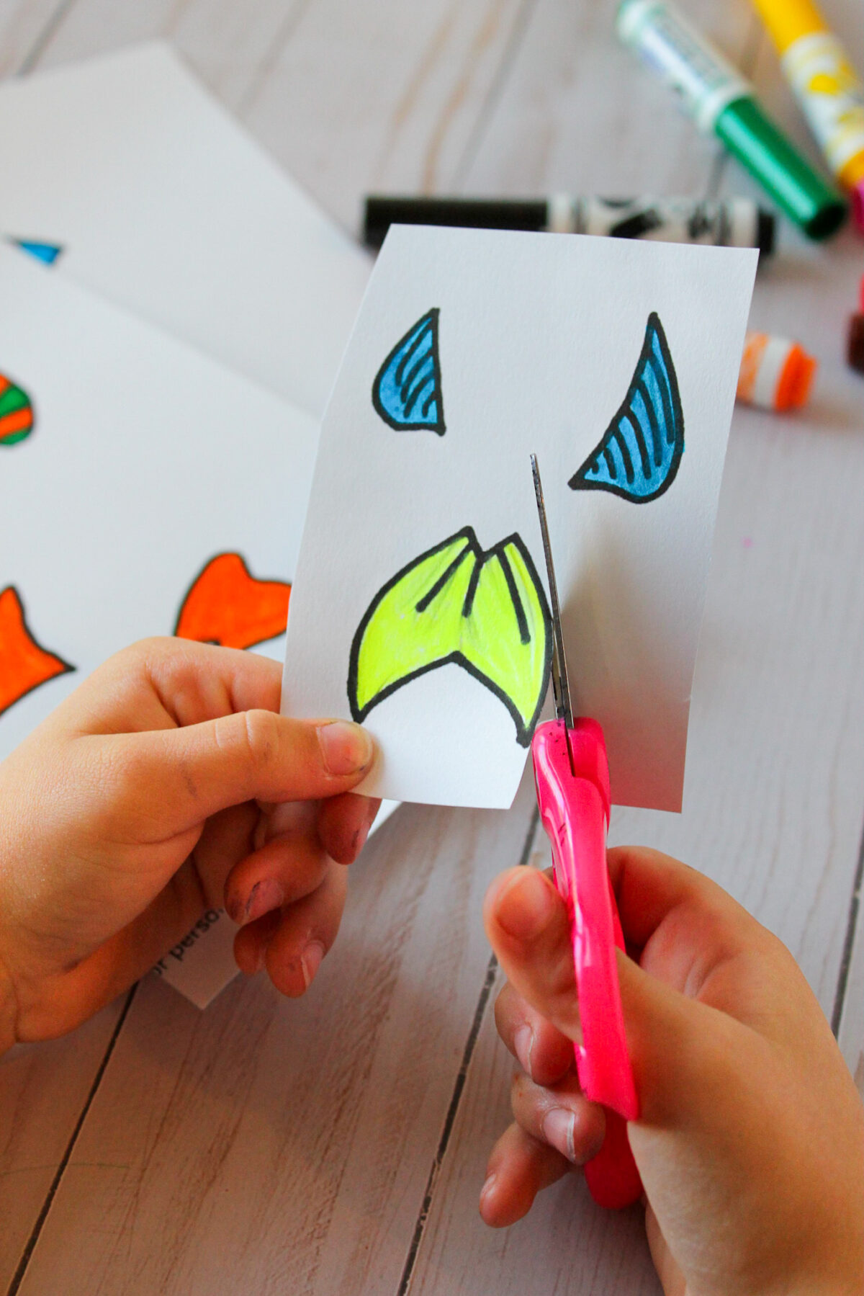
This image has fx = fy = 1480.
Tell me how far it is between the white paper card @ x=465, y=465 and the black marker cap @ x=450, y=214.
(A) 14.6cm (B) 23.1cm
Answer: A
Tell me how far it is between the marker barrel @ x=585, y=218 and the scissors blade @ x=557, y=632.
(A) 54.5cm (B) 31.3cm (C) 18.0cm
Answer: C
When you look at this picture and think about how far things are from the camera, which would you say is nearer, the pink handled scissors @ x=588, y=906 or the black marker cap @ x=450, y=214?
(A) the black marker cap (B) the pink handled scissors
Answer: B
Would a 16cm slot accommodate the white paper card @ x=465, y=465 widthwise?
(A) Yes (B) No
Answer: A
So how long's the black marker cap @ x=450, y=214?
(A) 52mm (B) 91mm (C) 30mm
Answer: A
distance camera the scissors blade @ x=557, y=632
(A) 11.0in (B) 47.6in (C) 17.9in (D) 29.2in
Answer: A
